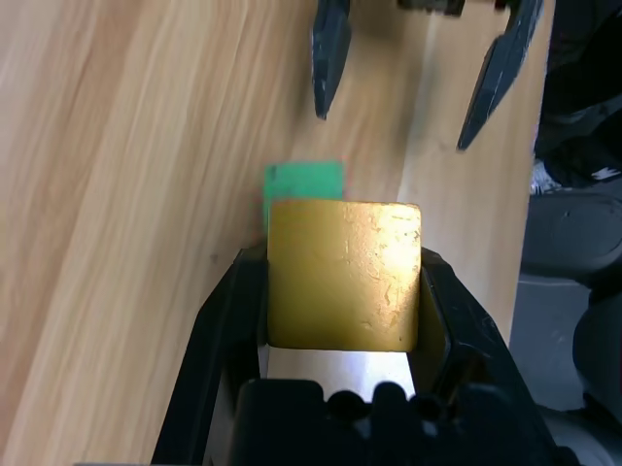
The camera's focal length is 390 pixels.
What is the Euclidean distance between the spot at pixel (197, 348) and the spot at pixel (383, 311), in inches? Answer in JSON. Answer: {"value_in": 1.8}
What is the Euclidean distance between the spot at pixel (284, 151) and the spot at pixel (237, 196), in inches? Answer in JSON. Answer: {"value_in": 1.8}
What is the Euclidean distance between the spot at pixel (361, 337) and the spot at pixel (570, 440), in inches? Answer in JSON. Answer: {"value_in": 14.6}
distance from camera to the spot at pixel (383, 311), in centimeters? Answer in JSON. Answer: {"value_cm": 9.8}
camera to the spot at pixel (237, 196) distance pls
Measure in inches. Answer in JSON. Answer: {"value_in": 10.6}
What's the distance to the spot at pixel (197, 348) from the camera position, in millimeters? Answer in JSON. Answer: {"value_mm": 78}
